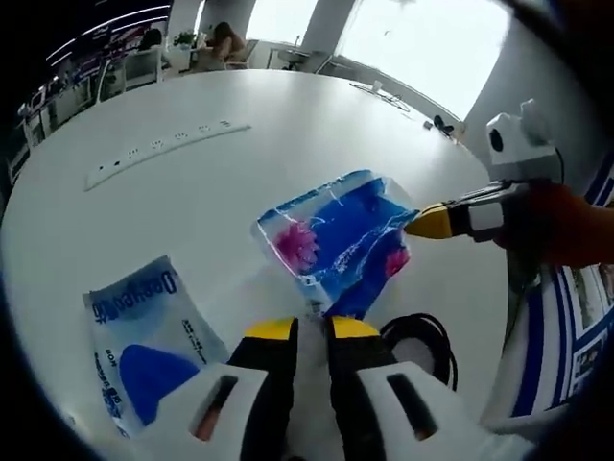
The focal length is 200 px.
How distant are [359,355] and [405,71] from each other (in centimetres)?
251.3

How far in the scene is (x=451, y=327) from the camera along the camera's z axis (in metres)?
0.172

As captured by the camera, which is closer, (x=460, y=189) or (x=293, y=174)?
(x=293, y=174)

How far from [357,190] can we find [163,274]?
0.164 meters

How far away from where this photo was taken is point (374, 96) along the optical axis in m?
0.921

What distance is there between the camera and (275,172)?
24.5 cm

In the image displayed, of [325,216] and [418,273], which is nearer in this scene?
[325,216]

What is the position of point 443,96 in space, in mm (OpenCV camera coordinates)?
(1341, -1356, 1418)

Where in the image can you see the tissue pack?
[336,240]

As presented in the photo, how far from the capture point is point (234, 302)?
13.9 cm

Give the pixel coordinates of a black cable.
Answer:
(423, 337)

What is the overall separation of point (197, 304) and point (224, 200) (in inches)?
4.36

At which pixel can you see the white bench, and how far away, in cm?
[240, 163], 23.8 cm

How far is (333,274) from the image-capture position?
0.431 ft

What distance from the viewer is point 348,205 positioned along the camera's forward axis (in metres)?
0.156

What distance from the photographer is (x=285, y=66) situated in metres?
2.175

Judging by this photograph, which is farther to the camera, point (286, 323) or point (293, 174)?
point (293, 174)

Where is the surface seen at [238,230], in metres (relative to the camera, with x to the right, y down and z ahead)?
(-0.069, 0.002, 0.179)

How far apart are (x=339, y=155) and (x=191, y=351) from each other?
0.325 meters

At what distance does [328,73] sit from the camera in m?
1.615

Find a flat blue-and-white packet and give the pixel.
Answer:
(144, 341)
